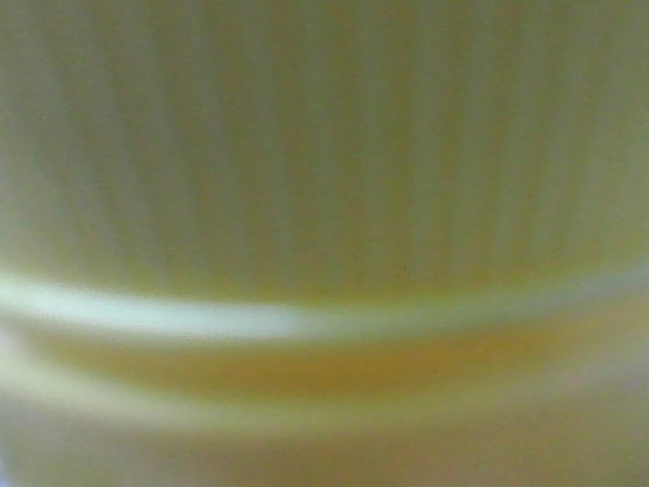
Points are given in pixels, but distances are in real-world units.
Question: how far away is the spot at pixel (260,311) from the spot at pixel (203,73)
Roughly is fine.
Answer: 0.03 m

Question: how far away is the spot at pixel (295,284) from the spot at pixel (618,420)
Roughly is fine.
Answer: 0.06 m

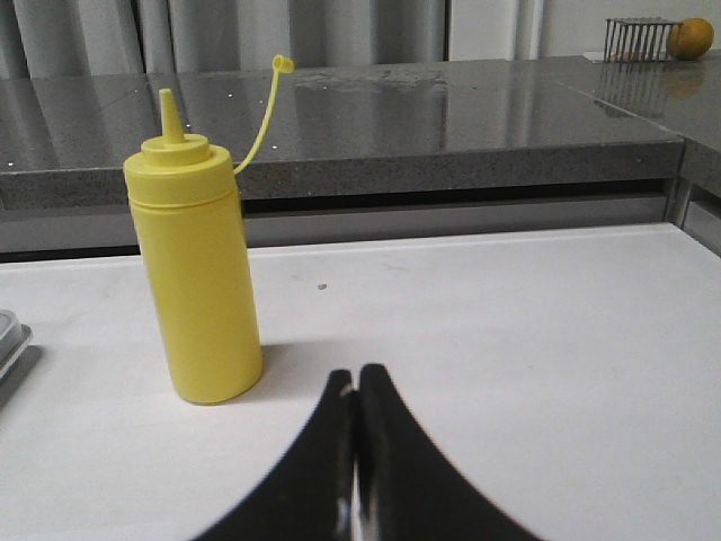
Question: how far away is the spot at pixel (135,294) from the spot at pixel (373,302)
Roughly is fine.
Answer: 0.22 m

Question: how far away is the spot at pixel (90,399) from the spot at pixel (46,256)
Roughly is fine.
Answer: 0.27 m

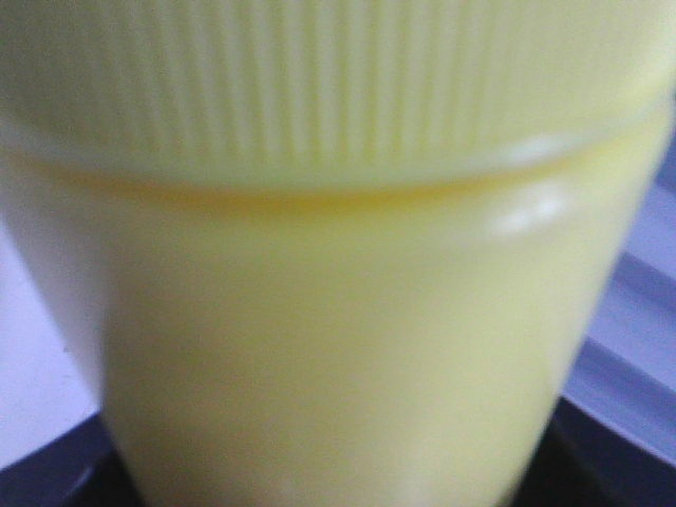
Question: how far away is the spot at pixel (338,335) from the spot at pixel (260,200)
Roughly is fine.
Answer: 0.03 m

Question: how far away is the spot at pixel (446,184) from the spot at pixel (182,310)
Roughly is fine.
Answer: 0.06 m

